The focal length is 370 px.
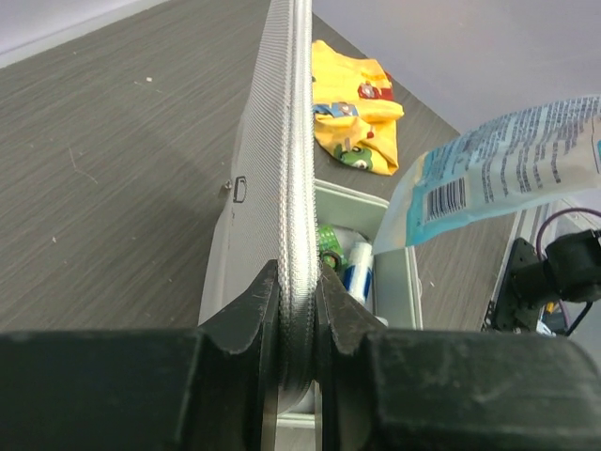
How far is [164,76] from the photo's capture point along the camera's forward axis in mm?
526

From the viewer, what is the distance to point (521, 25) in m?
0.609

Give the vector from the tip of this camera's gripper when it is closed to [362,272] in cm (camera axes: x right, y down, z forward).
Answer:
(7.8, 4.0, 30.7)

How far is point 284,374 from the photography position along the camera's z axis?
0.114m

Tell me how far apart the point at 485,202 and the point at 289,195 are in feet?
0.327

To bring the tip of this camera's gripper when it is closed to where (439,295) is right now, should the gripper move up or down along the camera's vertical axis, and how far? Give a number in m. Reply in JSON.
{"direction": "down", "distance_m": 0.083}

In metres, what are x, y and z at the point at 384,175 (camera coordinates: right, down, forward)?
(0.138, -0.085, 0.602)

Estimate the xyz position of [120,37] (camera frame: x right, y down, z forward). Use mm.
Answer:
(-261, -276, 528)

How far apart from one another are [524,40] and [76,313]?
77.0 cm

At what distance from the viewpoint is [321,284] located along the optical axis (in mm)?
115

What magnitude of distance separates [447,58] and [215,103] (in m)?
0.460

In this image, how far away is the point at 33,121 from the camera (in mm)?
426

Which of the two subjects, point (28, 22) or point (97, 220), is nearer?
point (97, 220)

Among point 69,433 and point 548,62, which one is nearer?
point 69,433

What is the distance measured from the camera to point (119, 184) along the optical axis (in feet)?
1.413

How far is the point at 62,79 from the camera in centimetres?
46.4

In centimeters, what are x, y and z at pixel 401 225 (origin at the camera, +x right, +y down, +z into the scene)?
(6.3, -0.1, 22.9)

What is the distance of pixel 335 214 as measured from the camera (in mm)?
470

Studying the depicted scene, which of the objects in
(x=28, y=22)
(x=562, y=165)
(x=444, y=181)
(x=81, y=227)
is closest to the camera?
(x=562, y=165)

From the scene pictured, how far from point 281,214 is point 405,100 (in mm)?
678

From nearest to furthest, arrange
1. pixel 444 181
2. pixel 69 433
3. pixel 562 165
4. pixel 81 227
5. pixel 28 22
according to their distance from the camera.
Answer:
pixel 69 433
pixel 562 165
pixel 444 181
pixel 81 227
pixel 28 22

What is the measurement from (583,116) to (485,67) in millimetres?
610

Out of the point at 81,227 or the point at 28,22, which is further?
the point at 28,22

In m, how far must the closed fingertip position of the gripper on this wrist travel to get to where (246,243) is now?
0.030

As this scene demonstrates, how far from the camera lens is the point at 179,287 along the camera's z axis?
1.327 feet

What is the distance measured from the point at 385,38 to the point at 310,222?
736mm

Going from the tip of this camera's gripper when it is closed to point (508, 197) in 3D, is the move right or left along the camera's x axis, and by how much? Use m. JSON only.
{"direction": "right", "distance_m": 0.094}
